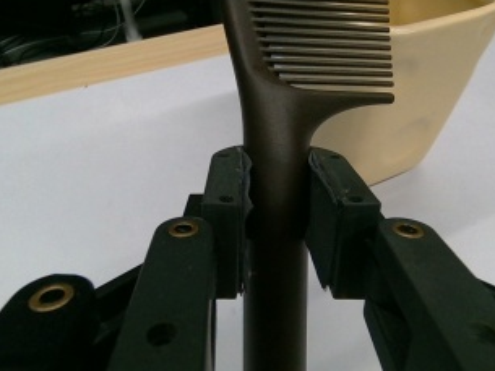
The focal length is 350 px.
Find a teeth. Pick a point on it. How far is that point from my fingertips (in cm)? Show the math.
Where the fingertips would meet: pixel (283, 182), depth ≈ 11.2 cm
Teeth: pixel (330, 39), depth ≈ 10.4 cm
Ahead = object depth - fingertip depth = 10.4 - 11.2 = -0.8 cm
Right of the fingertips ≈ 1.3 cm
Down from the fingertips ≈ -4.2 cm
Total distance = √(ahead² + right² + down²) = √((-0.8)² + 1.3² + (-4.2)²) = 4.5 cm
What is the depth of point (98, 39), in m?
1.594
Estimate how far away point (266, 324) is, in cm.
9.4
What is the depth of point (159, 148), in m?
0.252
